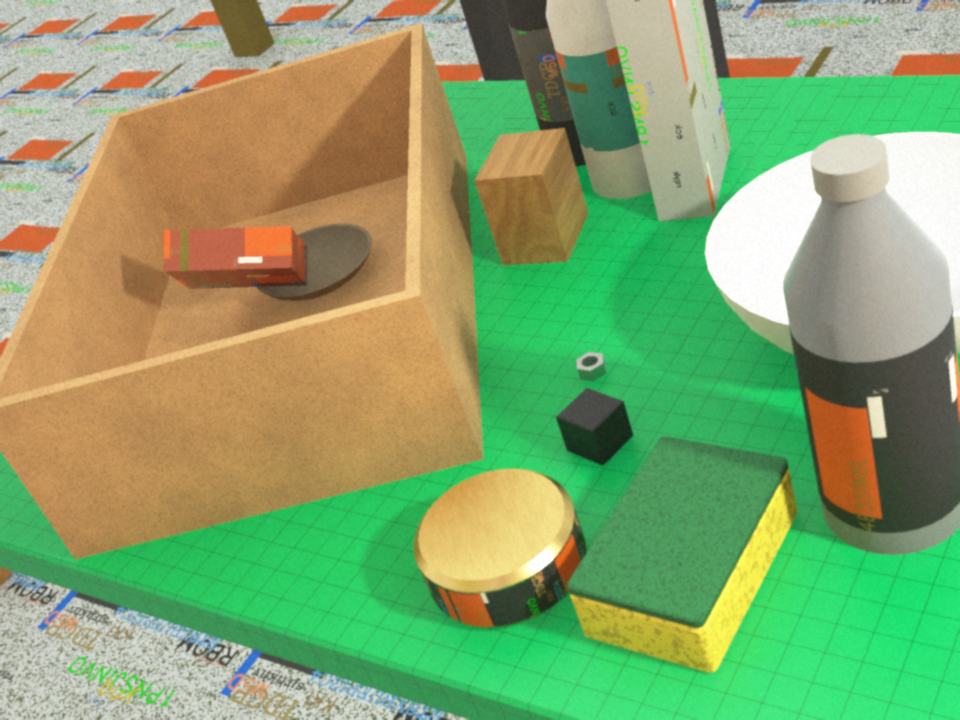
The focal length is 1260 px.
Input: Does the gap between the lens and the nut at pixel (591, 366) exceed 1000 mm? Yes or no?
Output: no
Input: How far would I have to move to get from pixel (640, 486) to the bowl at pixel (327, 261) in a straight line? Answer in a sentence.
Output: The 3D distance between pixel (640, 486) and the bowl at pixel (327, 261) comes to 408 mm.
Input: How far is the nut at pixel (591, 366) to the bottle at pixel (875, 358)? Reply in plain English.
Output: Straight-line distance, the nut at pixel (591, 366) to the bottle at pixel (875, 358): 255 mm.
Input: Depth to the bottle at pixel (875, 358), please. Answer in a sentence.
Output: In this image, the depth of the bottle at pixel (875, 358) is roughly 526 mm.
